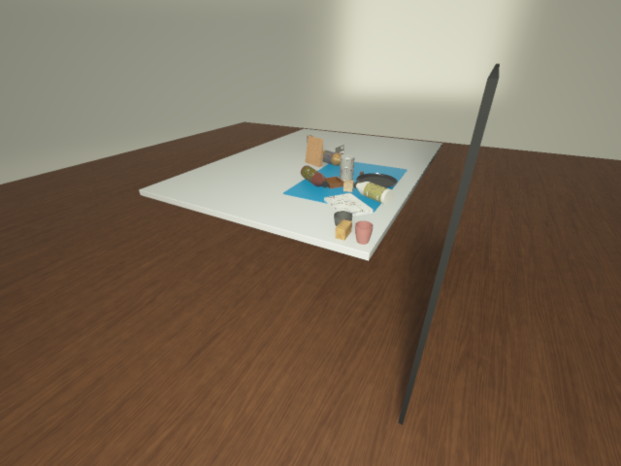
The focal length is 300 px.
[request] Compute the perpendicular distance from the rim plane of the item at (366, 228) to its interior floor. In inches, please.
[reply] about 2 inches
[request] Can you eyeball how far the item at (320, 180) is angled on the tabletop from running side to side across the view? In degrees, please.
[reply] about 64 degrees
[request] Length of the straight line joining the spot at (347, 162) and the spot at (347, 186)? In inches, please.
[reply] about 5 inches
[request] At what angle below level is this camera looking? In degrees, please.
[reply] about 30 degrees
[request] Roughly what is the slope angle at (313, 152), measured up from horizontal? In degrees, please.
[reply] about 80 degrees
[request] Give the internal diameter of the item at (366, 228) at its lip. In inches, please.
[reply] about 2 inches
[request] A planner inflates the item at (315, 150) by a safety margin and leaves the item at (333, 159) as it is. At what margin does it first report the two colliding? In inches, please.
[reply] about 1 inch
